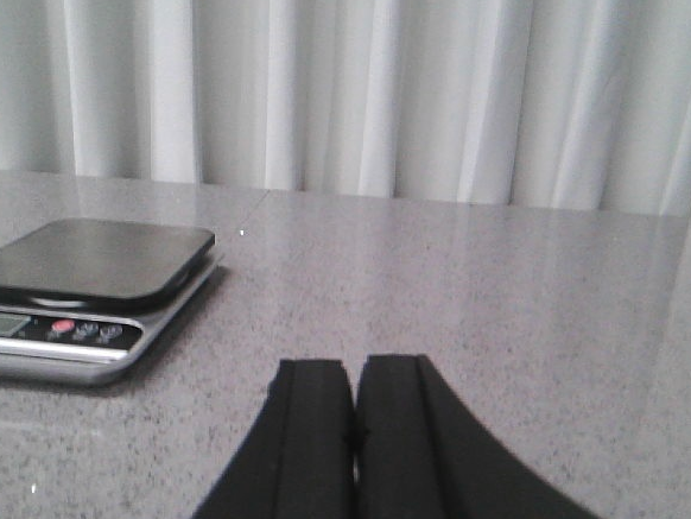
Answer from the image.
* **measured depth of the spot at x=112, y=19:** 752 millimetres
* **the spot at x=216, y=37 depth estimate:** 754 millimetres
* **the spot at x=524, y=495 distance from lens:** 70 millimetres
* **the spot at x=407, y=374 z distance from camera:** 104 millimetres
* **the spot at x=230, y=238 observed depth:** 588 millimetres
